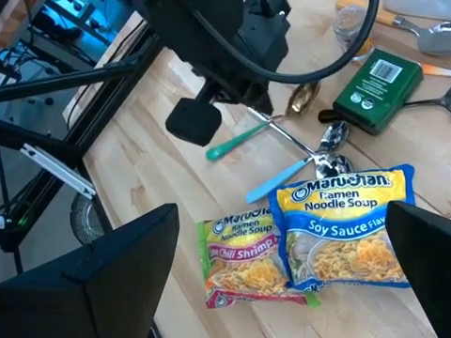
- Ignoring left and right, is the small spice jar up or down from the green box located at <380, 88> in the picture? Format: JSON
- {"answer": "up"}
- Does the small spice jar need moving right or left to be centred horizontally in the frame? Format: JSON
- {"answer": "left"}
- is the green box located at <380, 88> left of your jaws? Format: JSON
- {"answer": false}
